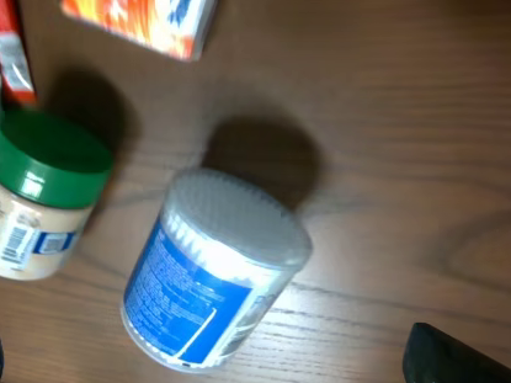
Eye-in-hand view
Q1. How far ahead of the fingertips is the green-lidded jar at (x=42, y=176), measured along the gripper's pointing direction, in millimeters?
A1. Something like 119 mm.

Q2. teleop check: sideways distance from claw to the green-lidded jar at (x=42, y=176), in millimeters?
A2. Around 80 mm left.

